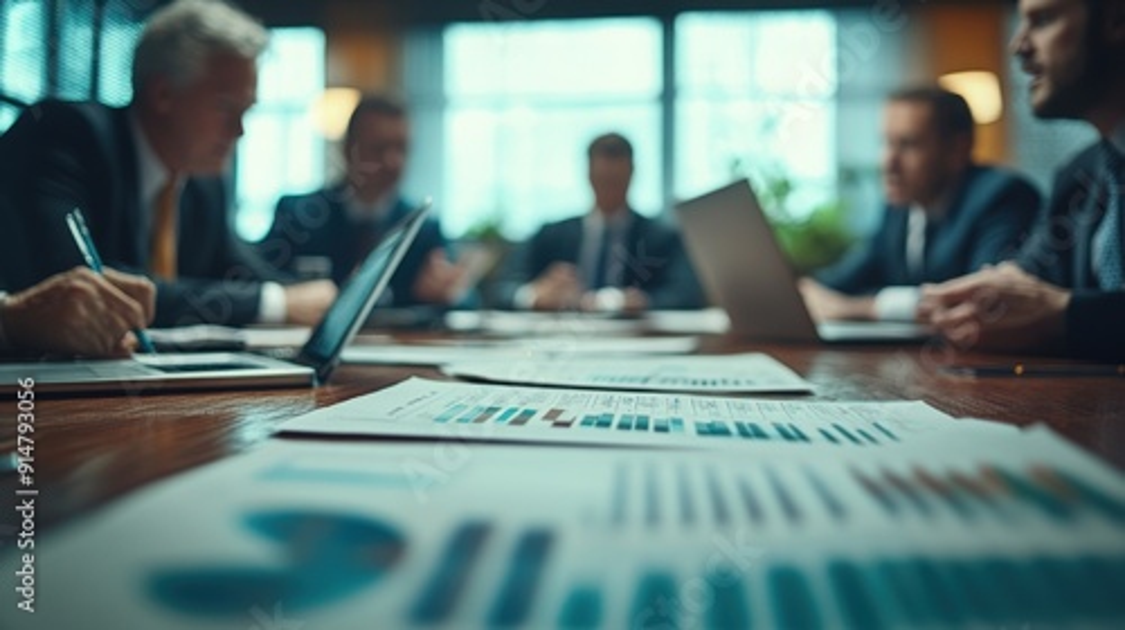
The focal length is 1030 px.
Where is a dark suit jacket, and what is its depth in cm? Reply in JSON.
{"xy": [948, 237], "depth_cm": 210.9}
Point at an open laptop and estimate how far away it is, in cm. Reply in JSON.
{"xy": [761, 275], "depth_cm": 132.5}
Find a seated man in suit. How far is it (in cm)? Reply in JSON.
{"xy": [925, 214], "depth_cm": 233.4}
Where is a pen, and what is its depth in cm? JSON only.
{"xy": [97, 264], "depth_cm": 91.8}
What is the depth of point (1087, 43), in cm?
140.9
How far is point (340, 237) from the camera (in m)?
2.649
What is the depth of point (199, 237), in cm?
197.8
